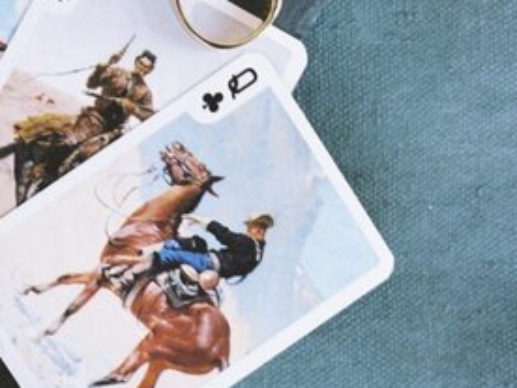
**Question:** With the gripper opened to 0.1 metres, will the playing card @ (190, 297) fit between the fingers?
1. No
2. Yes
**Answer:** 2

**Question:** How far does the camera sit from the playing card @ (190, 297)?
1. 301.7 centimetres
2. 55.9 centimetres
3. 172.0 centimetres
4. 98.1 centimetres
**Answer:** 2

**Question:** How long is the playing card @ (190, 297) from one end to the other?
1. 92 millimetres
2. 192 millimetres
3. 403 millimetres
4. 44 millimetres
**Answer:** 1

